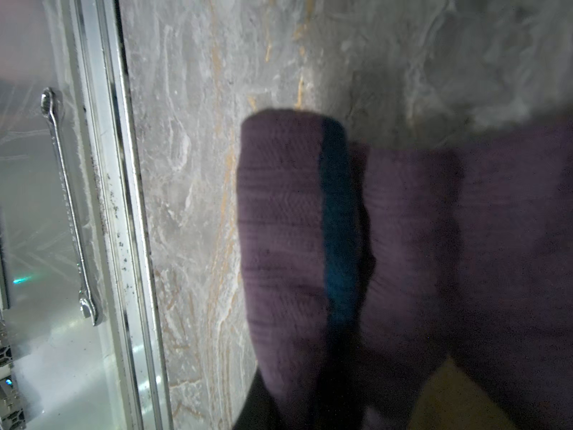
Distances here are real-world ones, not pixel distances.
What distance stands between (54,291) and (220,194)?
11.01 inches

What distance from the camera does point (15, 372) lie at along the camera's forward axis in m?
0.457

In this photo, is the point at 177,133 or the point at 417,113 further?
the point at 177,133

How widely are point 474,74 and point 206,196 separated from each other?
0.114 meters

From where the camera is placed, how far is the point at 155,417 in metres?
0.189

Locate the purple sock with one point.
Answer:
(283, 223)

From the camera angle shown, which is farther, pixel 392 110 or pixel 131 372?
pixel 131 372

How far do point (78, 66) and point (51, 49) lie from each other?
4.2 centimetres

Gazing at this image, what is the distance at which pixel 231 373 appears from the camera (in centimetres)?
13.5

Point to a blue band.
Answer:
(338, 223)

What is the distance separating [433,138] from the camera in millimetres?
69

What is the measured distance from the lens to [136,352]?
0.190m

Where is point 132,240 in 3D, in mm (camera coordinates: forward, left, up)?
(171, 107, -16)

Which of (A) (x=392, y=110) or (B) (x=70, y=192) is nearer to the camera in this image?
(A) (x=392, y=110)

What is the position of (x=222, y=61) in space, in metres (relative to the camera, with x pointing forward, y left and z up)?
(0.108, 0.029, 0.065)

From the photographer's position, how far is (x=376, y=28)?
0.073 m

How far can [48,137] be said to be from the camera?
0.709 ft

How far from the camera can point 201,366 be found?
0.489 ft
